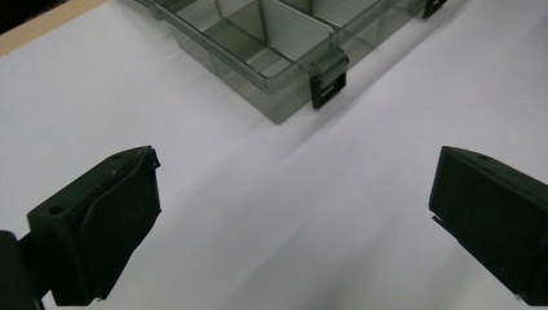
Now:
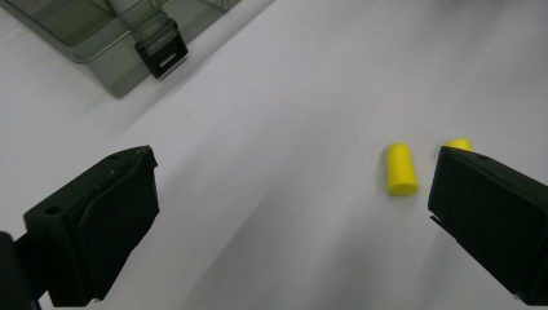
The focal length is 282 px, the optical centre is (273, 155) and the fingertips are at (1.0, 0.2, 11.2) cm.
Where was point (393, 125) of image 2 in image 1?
out of view
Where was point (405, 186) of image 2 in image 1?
out of view
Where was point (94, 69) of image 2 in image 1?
[275, 98]
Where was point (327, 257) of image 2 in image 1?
out of view
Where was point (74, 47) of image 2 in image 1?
[270, 79]
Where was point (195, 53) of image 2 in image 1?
[350, 86]
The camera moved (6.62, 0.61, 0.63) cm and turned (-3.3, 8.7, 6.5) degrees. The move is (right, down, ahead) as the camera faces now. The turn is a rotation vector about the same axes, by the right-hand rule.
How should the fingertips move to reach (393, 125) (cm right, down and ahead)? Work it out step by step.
In image 1: out of view, so can't triangulate
Estimated depth ≈ 14.8 cm
Right of the camera = (x − centre x) × depth ÷ focal length = (393 − 273) × 14.8 ÷ 282 = 6.3 cm
Down from the camera = (y − centre y) × depth ÷ focal length = (125 − 155) × 14.8 ÷ 282 = -1.6 cm
From the fingertips = (right, down, depth) − fingertips = (6.3, -1.6, 14.8) − (1.0, 0.2, 11.2) = (5.3, -1.8, 3.6) cm
Would the fingertips close on that exact spot? no
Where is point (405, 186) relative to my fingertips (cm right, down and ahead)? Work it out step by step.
In image 1: out of view, so can't triangulate
Estimated depth ≈ 12.3 cm
Right of the camera = (x − centre x) × depth ÷ focal length = (405 − 273) × 12.3 ÷ 282 = 5.8 cm
Down from the camera = (y − centre y) × depth ÷ focal length = (186 − 155) × 12.3 ÷ 282 = 1.4 cm
From the fingertips = (right, down, depth) − fingertips = (5.8, 1.4, 12.3) − (1.0, 0.2, 11.2) = (4.8, 1.2, 1.1) cm
Would the fingertips close on that exact spot? maybe
